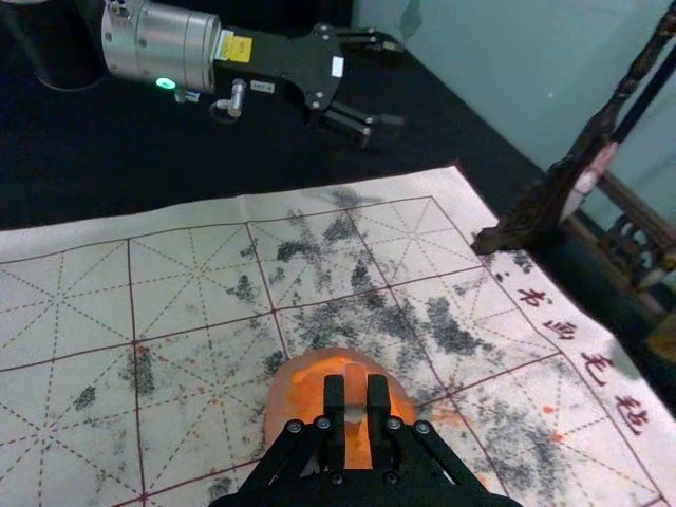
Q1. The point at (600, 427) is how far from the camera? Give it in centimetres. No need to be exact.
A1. 28 cm

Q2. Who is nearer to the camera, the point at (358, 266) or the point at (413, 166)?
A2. the point at (358, 266)

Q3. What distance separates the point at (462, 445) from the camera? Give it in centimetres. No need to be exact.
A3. 26 cm

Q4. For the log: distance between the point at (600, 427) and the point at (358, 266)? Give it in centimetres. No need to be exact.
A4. 21 cm

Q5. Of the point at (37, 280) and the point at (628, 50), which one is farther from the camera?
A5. the point at (628, 50)

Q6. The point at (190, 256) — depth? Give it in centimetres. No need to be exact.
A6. 34 cm

